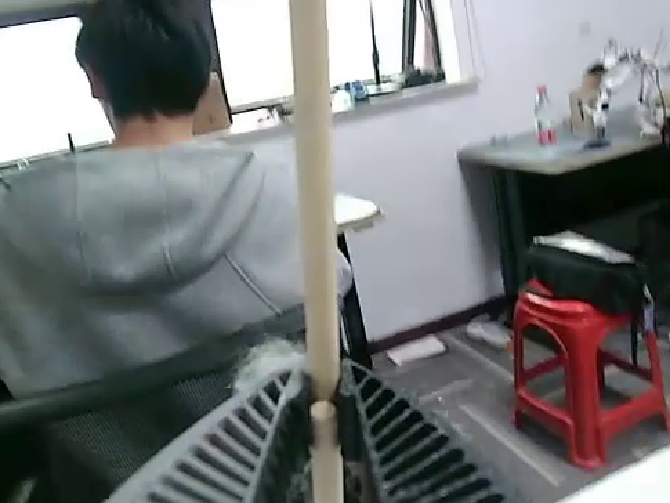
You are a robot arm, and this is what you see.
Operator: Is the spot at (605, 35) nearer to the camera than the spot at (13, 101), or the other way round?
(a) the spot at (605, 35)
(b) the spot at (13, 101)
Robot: b
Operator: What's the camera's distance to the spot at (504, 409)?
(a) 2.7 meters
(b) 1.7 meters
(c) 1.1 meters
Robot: b
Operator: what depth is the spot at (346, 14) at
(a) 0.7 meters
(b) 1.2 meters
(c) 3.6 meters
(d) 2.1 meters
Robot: d
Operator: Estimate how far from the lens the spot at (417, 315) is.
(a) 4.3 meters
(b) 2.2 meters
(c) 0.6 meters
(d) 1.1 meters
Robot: b
